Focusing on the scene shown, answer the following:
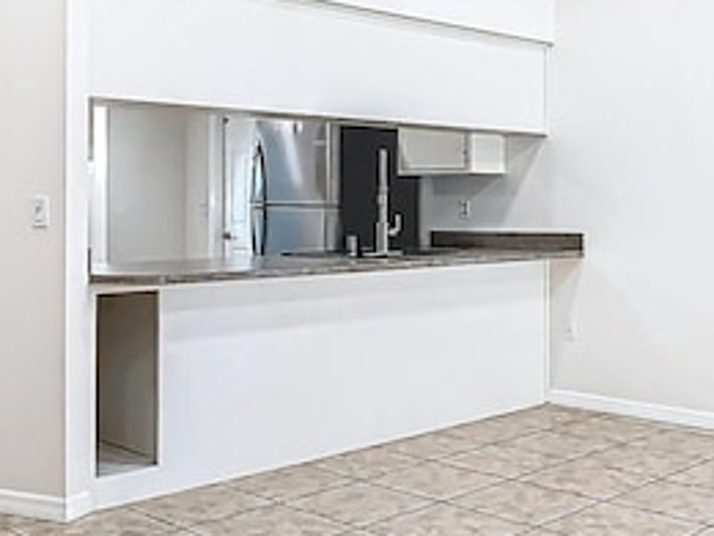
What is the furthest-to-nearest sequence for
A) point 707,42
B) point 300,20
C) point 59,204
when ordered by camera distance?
point 707,42 > point 300,20 > point 59,204

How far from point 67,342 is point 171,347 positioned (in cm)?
46

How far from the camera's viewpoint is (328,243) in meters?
6.16

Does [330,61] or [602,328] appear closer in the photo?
[330,61]

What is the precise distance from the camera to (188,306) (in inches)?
173

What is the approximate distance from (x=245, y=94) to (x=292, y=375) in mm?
1246

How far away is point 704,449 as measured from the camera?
5256 millimetres

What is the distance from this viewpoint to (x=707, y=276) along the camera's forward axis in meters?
5.66

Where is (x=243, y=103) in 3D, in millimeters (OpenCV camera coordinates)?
(-474, -690, 4544)

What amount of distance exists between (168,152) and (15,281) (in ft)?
4.42

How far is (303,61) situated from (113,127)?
0.90 meters

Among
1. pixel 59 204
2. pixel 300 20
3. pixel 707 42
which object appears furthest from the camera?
pixel 707 42

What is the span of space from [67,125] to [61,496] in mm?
1361

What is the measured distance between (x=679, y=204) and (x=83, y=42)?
3.27m

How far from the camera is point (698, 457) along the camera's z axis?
16.7 ft

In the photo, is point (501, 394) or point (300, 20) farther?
point (501, 394)

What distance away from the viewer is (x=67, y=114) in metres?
3.97

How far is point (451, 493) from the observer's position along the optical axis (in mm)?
4469

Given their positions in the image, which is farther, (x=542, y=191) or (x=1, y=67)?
(x=542, y=191)

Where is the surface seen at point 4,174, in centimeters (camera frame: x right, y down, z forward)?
(-132, -35, 412)

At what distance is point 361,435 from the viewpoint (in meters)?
5.20

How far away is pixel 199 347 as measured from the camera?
4454 millimetres

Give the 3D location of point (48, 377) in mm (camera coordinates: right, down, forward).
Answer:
(-1141, 404, 4071)
